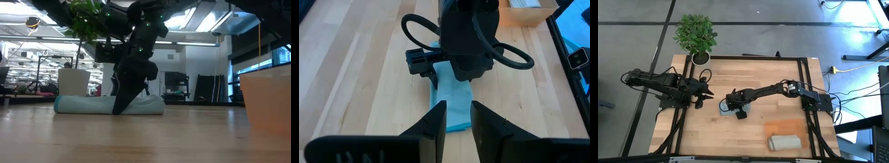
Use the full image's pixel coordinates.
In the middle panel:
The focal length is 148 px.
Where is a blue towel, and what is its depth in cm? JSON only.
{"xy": [451, 106], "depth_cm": 29.3}
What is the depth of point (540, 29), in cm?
45.2
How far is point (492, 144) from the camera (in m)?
0.07
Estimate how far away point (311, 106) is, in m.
0.29
